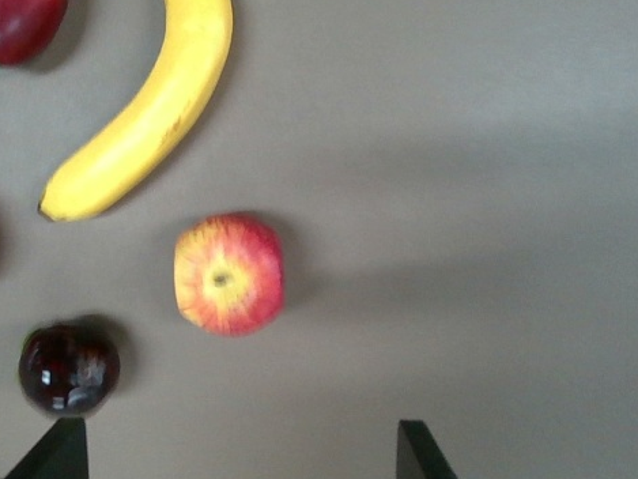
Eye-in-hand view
If a robot mixed up left and right and fetched what it thought was the right one of the banana and the apple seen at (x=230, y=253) in this image, which would it bring, the apple or the banana?
(1) the banana (2) the apple
Answer: 1
To push the apple away from the banana, should I put my hand on the right or left side of the apple, as seen from the camera?
(1) left (2) right
Answer: 1
